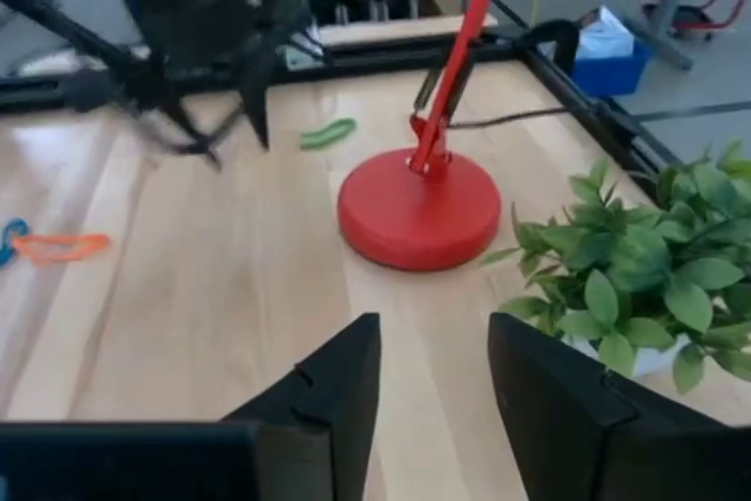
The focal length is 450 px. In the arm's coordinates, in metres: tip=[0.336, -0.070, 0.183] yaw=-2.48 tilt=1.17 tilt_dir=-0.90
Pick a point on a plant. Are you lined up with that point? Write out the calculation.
Plant: at (677, 265)
Spot straight below the gripper: below the picture
Error right in the picture ≈ 0.121 m
Error up in the picture ≈ 0.079 m
Picture right, in the arm's axes = (cos(yaw), sin(yaw)) = (cos(-2.48), sin(-2.48)) = (-0.789, -0.614)
Picture up, in the arm's axes = (-sin(yaw), cos(yaw)) = (0.614, -0.789)
Move = error right × picture right + error up × picture up = 0.121 × (-0.789, -0.614) + 0.079 × (0.614, -0.789) = (-0.047, -0.137) m
Goal = tip + move = (0.336, -0.070) + (-0.047, -0.137) = (0.289, -0.207) m
Distance to move = √((-0.047)² + (-0.137)²) = 0.145 m
Lined up (within 0.02 m)? 0.145 ≥ 0.02, so no
